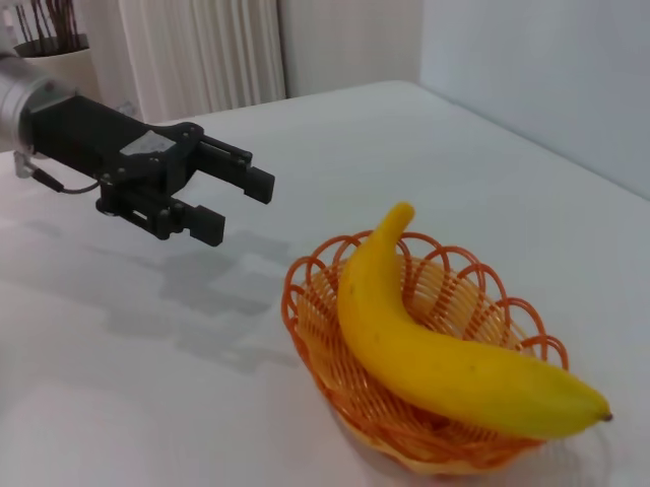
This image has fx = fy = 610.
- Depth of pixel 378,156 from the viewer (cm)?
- 61.0 cm
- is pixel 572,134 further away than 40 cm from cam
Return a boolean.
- True
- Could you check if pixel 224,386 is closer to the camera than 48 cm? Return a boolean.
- True
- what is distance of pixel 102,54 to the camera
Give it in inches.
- 68.5 in
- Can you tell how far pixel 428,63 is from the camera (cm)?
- 77.0 cm
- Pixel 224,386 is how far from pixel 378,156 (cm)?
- 32.8 cm
